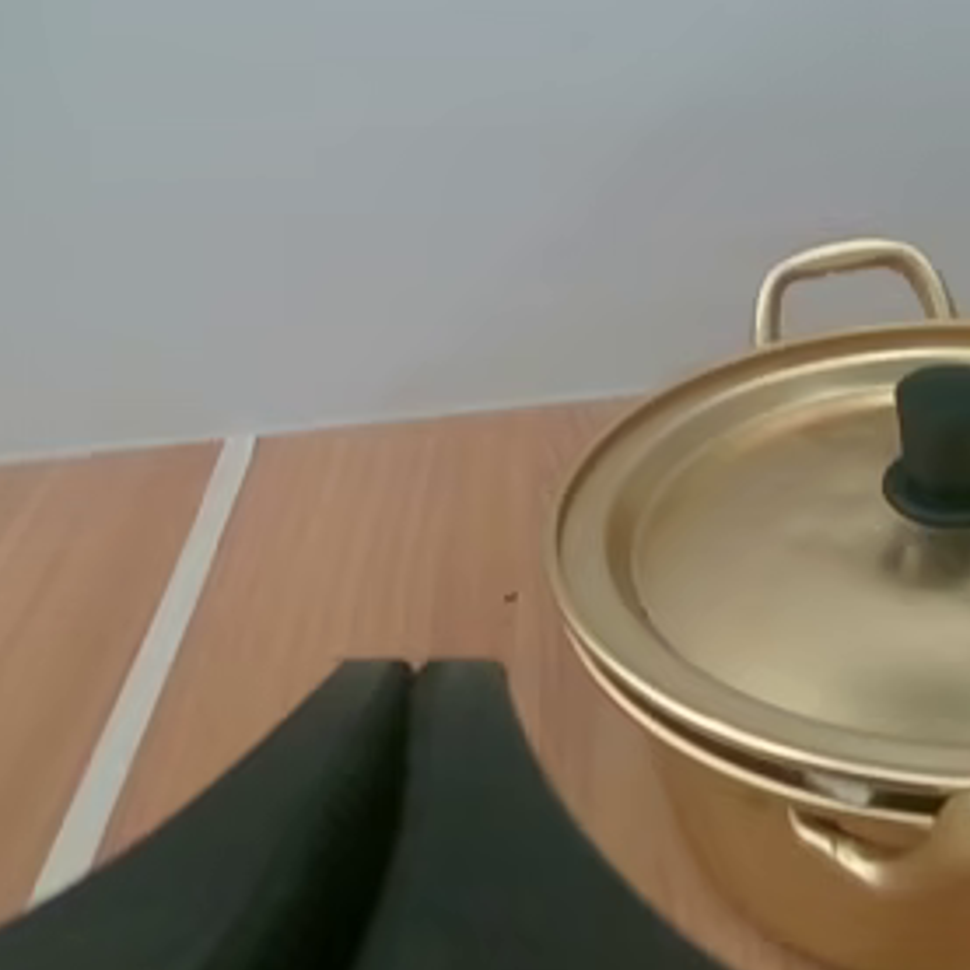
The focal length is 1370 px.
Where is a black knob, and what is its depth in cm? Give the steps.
Location: (947, 477)
Endpoints: (952, 365), (952, 527)
Apparent span = 527 - 365 = 162 px
True span ≈ 3.2 cm
Depth = focal length * true span / apparent span = 1370 * 3.2 / 162 = 27.1 cm
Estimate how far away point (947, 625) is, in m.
0.249
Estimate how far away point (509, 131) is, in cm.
45.7
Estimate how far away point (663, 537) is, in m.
0.298
